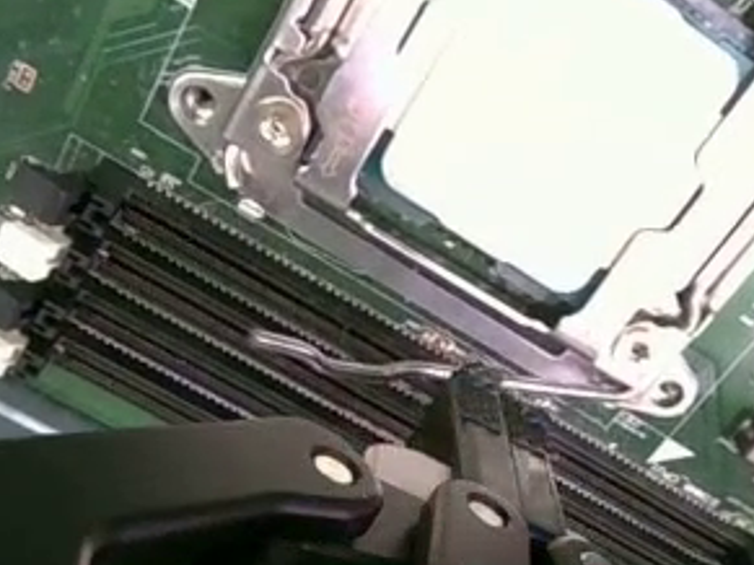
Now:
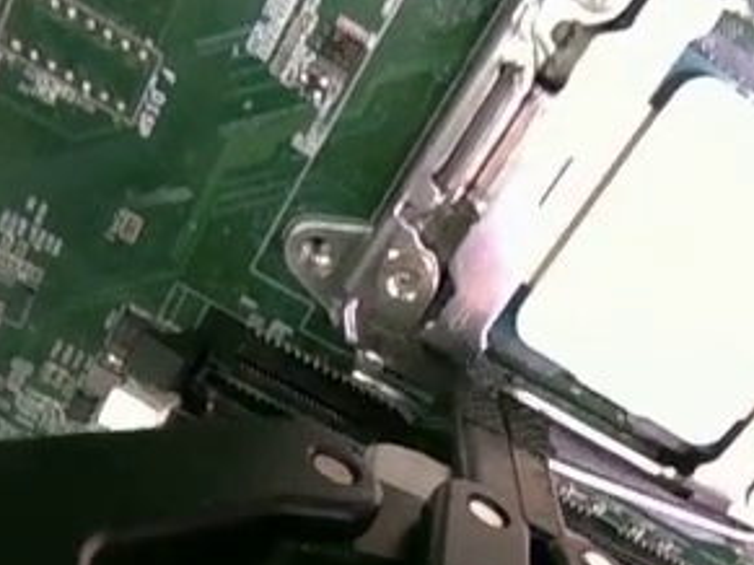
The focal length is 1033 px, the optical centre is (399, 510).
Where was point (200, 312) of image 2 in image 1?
[94, 162]
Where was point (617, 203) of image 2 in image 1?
[470, 48]
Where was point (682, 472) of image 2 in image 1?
[550, 325]
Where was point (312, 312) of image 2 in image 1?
[198, 163]
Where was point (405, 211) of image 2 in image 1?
[275, 58]
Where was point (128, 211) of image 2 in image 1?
[21, 61]
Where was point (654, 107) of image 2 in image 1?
out of view
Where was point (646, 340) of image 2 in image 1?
[505, 187]
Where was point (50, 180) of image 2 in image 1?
out of view
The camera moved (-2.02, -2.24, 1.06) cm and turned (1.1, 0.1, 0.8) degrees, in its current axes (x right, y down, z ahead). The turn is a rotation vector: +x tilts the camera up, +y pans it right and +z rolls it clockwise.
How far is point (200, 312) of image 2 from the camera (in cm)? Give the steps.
Same point in image 1: (94, 162)
Lens distortion: small
Corrected for the turn = (94, 162) rotated by (-1.1, -0.1, -0.8) degrees = (89, 188)
Shift in y = 188 - 312 = -124 px
Pixels from centre = 188 - 510 = -322 px
Depth = (focal length · move down - pixels from centre · move ahead) / shift = (1033 · (-2.24) - (-322) · 1.06) / (-124) = (-2313.92 - (-341.32)) / (-124) = -1972.6 / (-124) = 15.9 cm
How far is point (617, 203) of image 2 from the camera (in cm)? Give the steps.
Same point in image 1: (470, 48)
Lens distortion: small
Corrected for the turn = (470, 48) rotated by (-1.1, -0.1, -0.8) degrees = (461, 71)
Shift in x = 461 - 617 = -156 px
Pixels from centre = 461 - 399 = 62 px
Depth = (focal length · move right - pixels from centre · move ahead) / shift = (1033 · (-2.02) - 62 · 1.06) / (-156) = (-2086.66 - 65.72) / (-156) = -2152.38 / (-156) = 13.8 cm
